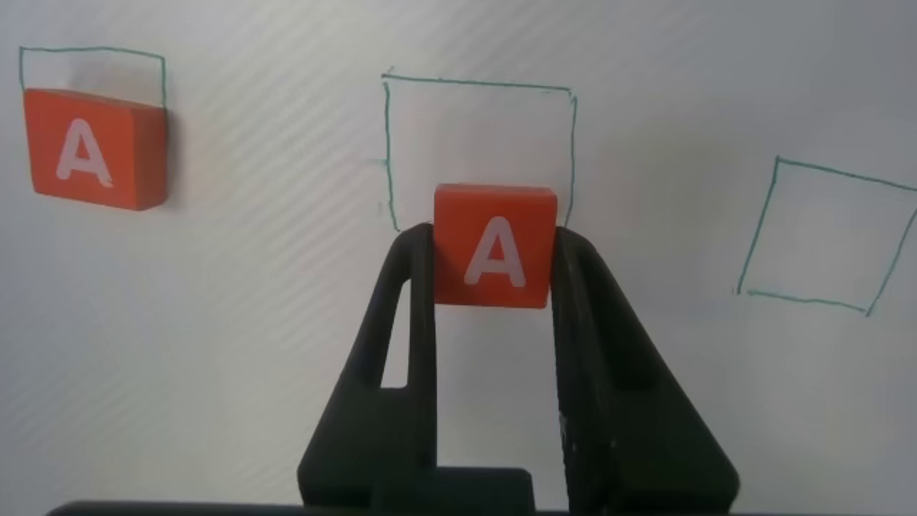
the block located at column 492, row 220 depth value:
11 centimetres
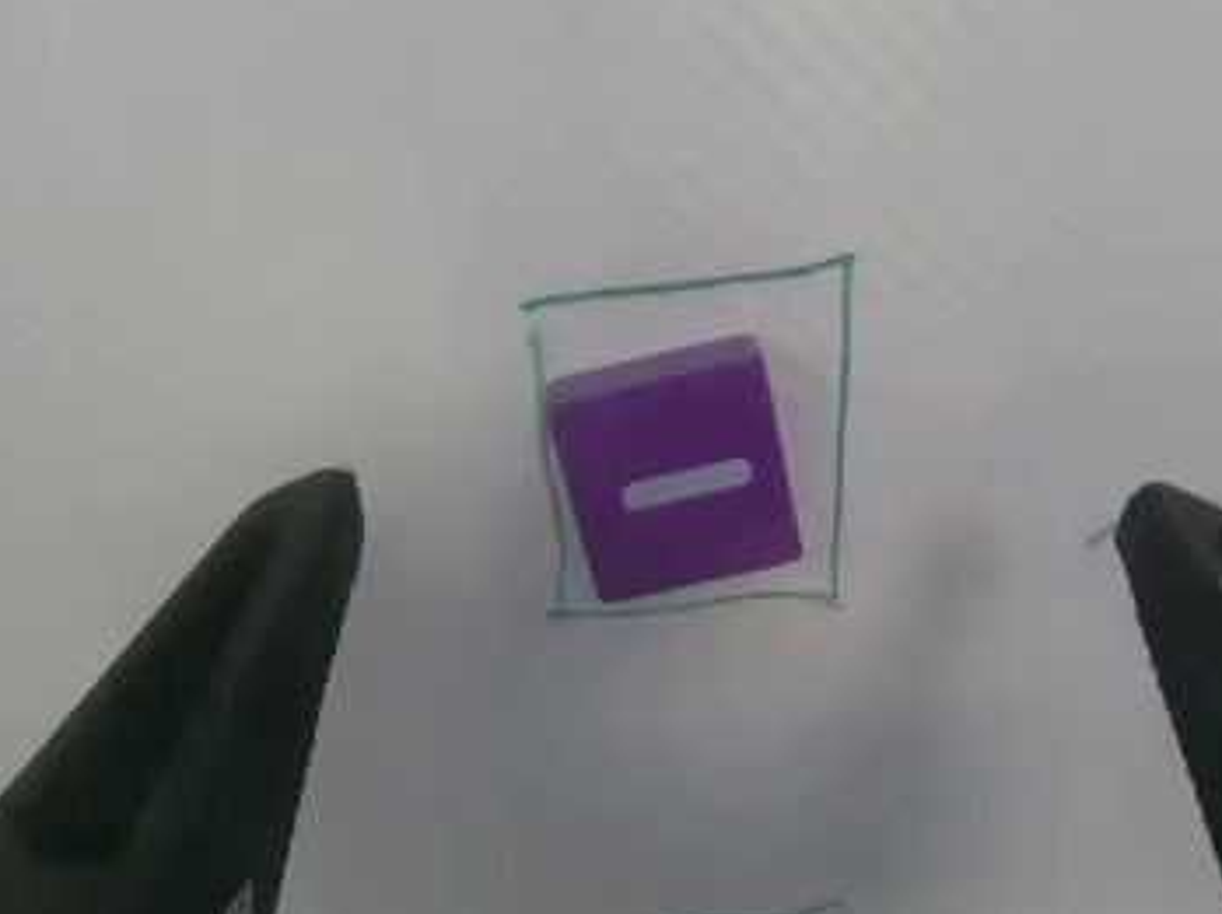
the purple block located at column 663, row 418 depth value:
15 centimetres
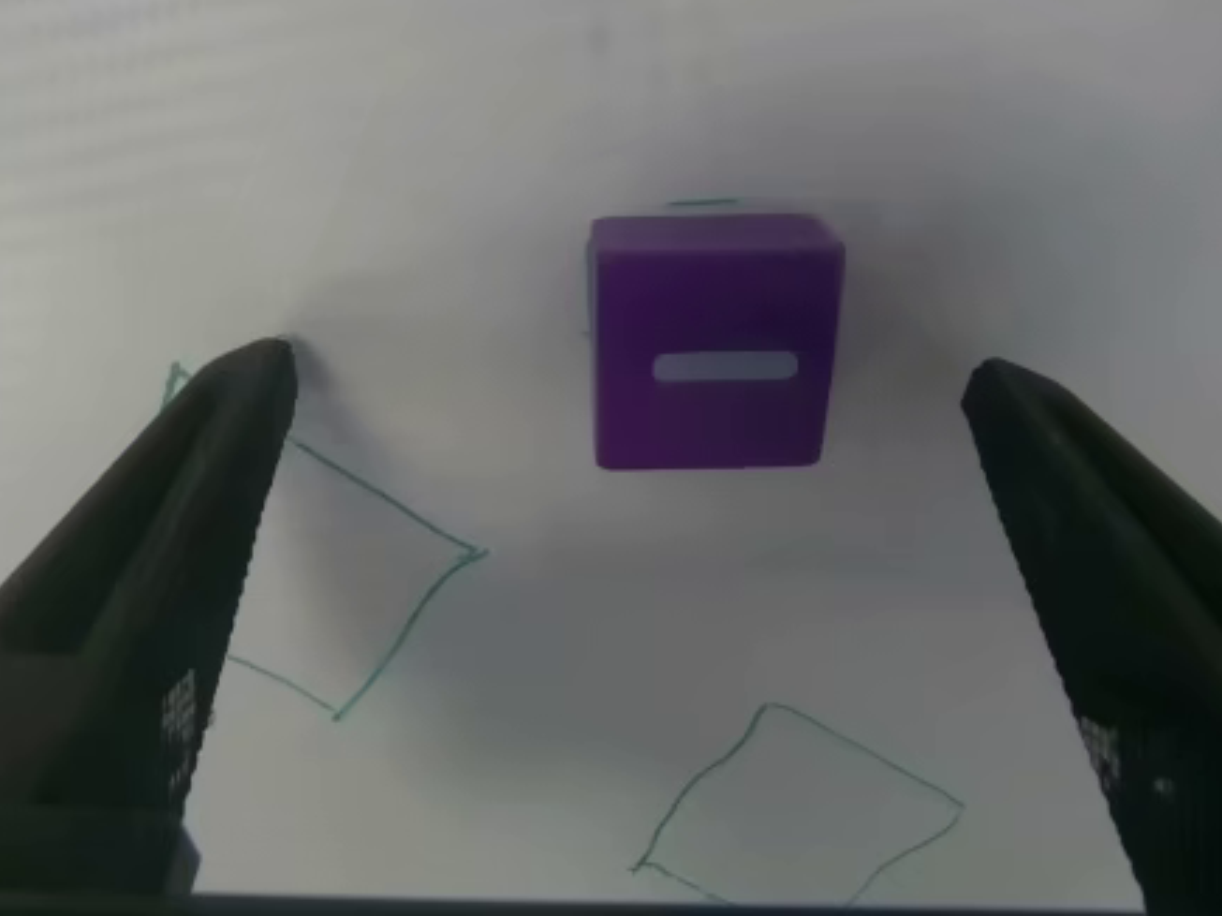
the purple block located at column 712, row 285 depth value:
11 centimetres
